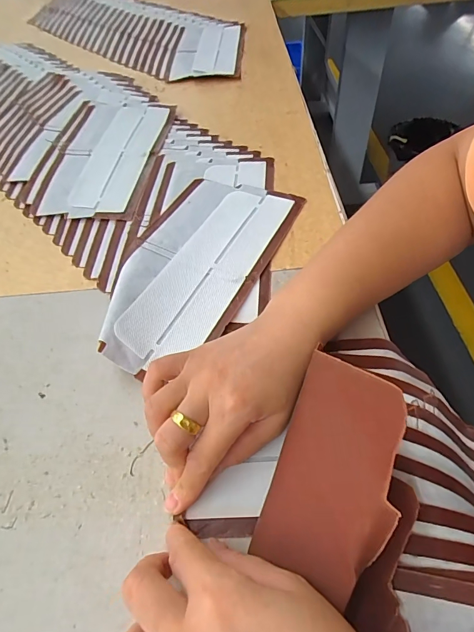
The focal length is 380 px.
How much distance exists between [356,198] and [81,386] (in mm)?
1373

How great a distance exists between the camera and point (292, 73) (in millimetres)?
578

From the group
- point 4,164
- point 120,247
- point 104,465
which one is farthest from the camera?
point 4,164

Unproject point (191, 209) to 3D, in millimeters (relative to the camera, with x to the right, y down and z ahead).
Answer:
(-47, -110, 392)

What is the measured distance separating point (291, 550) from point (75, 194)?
15.65 inches

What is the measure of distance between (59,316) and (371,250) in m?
0.27

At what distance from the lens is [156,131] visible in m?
0.50

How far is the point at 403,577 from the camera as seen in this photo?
19.0 cm

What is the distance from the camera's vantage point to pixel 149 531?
0.754ft

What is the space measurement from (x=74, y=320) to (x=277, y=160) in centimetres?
29.0

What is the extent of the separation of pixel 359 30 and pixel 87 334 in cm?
115.1

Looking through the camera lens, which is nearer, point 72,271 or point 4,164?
point 72,271

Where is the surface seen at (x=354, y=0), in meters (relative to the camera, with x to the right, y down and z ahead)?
(0.248, -0.667, 0.801)

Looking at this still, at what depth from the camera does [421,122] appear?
1.27 m

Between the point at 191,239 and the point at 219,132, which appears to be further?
the point at 219,132

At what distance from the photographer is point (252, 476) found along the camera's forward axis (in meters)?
0.24

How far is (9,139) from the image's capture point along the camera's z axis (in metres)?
0.51

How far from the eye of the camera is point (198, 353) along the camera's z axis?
254 mm

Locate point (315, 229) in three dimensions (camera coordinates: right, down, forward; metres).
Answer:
(0.077, -0.085, 0.374)

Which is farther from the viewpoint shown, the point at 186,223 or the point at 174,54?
the point at 174,54

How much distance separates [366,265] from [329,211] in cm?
13.4

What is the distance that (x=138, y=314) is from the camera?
31.1 centimetres

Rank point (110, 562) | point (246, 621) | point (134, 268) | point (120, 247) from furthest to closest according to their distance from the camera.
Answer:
point (120, 247) > point (134, 268) > point (110, 562) > point (246, 621)
